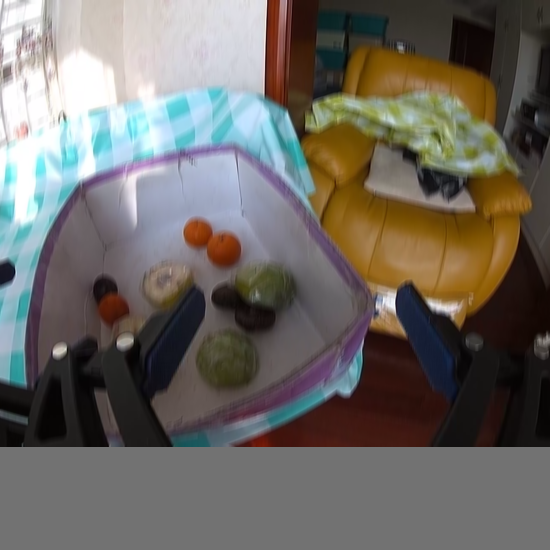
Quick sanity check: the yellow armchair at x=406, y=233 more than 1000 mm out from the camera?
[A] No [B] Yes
A

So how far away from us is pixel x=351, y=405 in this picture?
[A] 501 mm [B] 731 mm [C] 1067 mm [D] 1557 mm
B

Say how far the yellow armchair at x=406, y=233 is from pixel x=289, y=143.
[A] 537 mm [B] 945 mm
A

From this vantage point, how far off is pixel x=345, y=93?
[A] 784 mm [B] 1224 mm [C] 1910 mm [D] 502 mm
B

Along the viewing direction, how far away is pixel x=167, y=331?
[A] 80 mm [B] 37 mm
A

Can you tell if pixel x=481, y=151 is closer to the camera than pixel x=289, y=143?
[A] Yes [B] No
B

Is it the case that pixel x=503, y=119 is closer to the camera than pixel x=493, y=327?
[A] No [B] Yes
A

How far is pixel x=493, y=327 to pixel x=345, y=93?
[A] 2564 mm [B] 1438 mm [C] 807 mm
B

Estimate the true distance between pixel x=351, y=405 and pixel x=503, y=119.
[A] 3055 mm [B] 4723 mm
A

